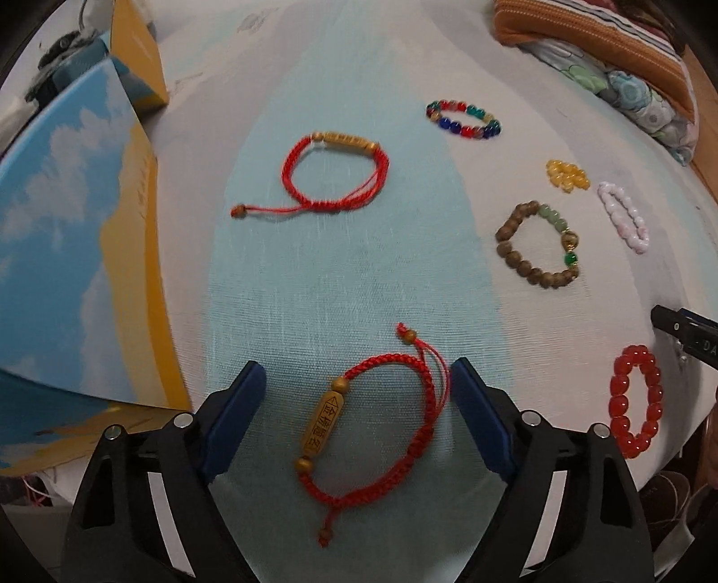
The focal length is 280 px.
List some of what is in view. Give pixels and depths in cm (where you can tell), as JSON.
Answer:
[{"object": "brown bead bracelet", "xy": [536, 245]}, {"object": "multicolour bead bracelet", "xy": [462, 119]}, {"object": "open blue-and-yellow cardboard box", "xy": [76, 251]}, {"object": "red bead bracelet", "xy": [635, 399]}, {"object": "wooden tube bead", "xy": [325, 424], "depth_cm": 10.1}]

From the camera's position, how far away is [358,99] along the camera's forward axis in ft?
0.661

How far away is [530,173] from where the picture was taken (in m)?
0.164

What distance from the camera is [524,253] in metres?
0.135

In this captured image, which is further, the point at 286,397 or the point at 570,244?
the point at 570,244

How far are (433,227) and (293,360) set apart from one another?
0.316 feet

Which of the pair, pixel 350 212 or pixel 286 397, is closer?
pixel 286 397

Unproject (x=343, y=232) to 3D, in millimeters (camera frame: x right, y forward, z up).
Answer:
(-7, 137, 32)

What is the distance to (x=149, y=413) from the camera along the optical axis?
0.076 metres

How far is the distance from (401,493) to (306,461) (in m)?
0.042

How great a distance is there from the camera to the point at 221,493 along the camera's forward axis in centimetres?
9.0

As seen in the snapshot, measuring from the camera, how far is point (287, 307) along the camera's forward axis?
0.402ft

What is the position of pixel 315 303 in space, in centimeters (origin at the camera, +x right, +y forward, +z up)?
(-1.9, 12.3, -0.4)

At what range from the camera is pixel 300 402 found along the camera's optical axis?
107 mm

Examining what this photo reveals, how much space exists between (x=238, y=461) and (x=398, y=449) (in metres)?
0.070

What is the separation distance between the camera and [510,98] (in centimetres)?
23.1

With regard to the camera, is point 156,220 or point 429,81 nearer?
point 156,220

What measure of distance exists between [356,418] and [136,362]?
0.302 ft
